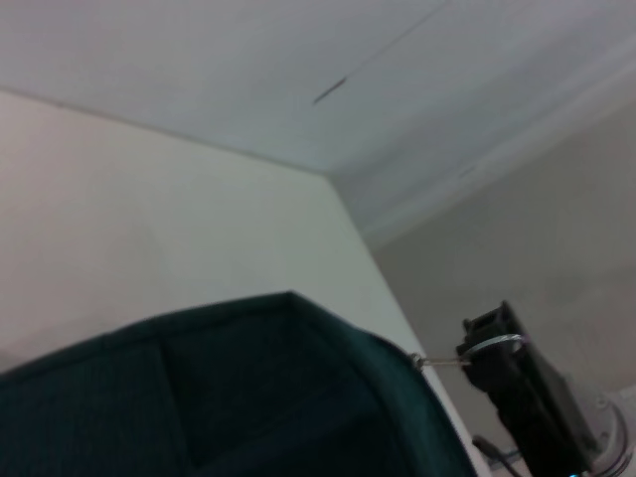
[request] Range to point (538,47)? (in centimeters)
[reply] Roughly 79.3 cm from the viewpoint.
